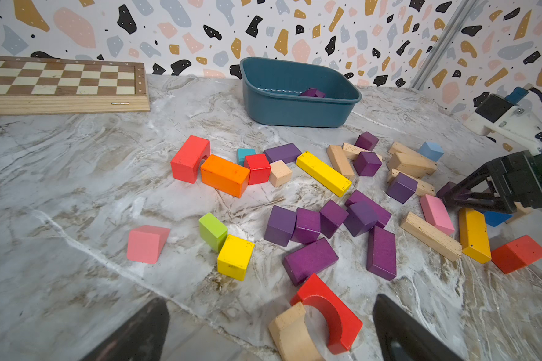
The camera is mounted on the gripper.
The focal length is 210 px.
If the chessboard seen at (27, 85) were knocked straight sideways toward the closer of the photo's left and right edges, which edge would it head for, right or left? -> Left.
Pulling the chessboard seen at (27, 85) toward the side edge of the photo it's closest to: right or left? -> Left.
